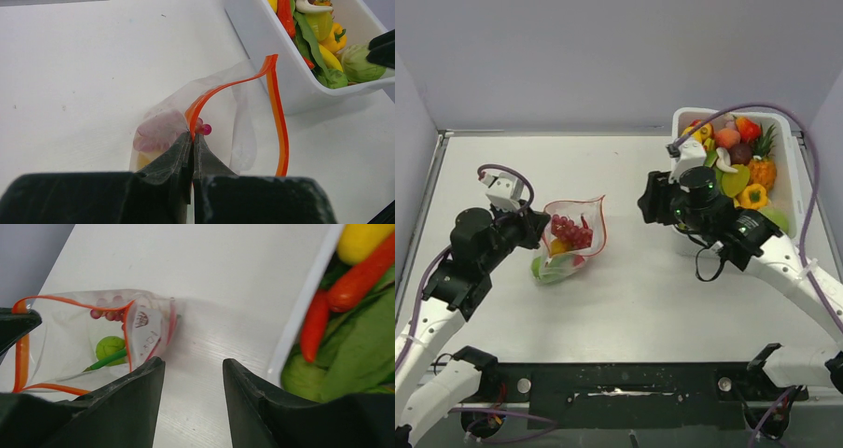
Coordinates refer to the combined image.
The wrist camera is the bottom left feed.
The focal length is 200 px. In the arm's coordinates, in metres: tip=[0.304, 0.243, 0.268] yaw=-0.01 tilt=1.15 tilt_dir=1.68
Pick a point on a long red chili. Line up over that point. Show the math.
Long red chili: at (314, 323)
Where the gripper would land: (228, 378)
Error right in the picture ≈ 0.130 m
Error up in the picture ≈ 0.065 m
Picture right, in the arm's axes = (cos(yaw), sin(yaw)) = (cos(-0.01), sin(-0.01)) = (1.000, -0.010)
Picture up, in the arm's axes = (-sin(yaw), cos(yaw)) = (0.010, 1.000)
Move = error right * picture right + error up * picture up = 0.130 * (1.000, -0.010) + 0.065 * (0.010, 1.000) = (0.131, 0.064) m
New position = tip + move = (0.304, 0.243) + (0.131, 0.064) = (0.435, 0.307) m
Length of the move = sqrt(0.131^2 + 0.064^2) = 0.146 m
Already lined up (within 0.02 m)? 0.146 >= 0.02, so no
